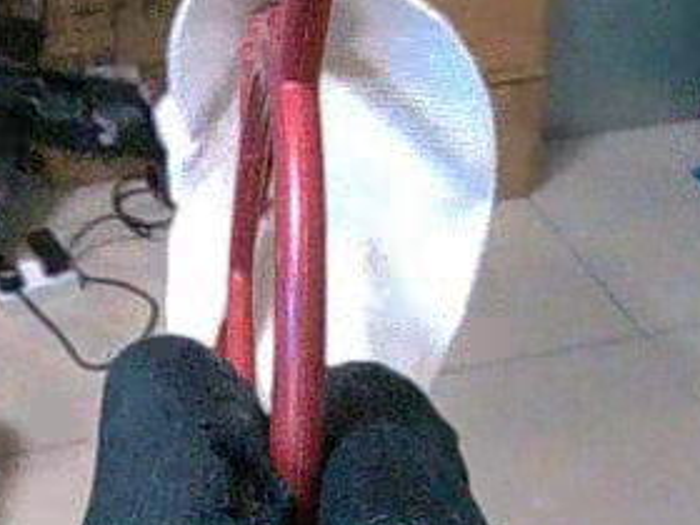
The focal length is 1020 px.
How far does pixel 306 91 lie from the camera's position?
0.099m

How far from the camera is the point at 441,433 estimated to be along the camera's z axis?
8.5 cm

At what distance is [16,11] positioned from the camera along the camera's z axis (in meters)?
0.376

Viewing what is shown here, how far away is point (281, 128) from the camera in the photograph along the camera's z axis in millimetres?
97

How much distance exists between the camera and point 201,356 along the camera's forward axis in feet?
0.286

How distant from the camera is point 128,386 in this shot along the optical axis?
0.278 feet
